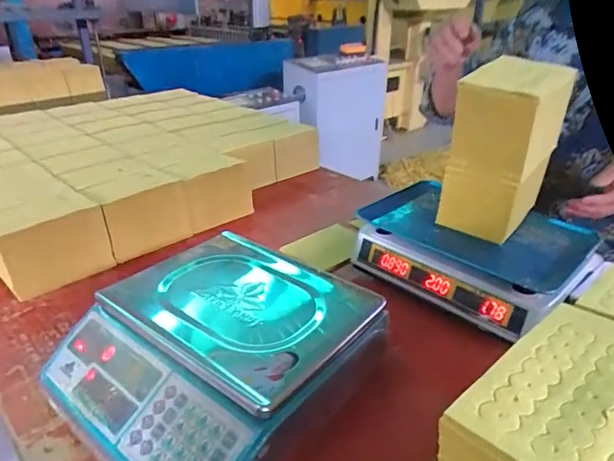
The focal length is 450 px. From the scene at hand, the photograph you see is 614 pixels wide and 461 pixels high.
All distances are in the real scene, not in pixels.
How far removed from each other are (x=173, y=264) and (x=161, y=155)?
41.6 centimetres

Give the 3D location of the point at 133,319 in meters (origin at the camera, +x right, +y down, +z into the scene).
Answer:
(-0.204, 0.105, 0.534)

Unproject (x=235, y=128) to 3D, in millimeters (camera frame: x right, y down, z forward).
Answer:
(-193, -275, 1228)

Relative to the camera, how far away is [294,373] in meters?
0.46

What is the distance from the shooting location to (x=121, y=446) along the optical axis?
45.4 cm

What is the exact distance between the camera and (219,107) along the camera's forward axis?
1.46 m

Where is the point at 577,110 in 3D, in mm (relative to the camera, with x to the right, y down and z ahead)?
(561, -250, 942)

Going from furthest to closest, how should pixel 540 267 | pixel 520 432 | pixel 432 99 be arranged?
1. pixel 432 99
2. pixel 540 267
3. pixel 520 432

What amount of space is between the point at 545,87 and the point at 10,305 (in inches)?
34.11

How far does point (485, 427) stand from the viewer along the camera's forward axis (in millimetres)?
258

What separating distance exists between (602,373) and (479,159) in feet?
1.52

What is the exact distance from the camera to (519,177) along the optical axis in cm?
66.5

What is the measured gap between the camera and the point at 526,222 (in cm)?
77.9

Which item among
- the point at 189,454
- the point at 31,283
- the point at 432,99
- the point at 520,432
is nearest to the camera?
the point at 520,432

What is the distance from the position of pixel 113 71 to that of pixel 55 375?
1965mm

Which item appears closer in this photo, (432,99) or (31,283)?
(31,283)

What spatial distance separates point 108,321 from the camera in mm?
558

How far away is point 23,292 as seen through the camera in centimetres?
73.7

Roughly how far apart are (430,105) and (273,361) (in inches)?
33.79

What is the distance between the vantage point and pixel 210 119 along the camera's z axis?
1.36 metres

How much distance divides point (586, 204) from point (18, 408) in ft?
2.89

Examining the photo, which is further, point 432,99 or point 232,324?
point 432,99

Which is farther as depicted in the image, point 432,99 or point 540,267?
point 432,99
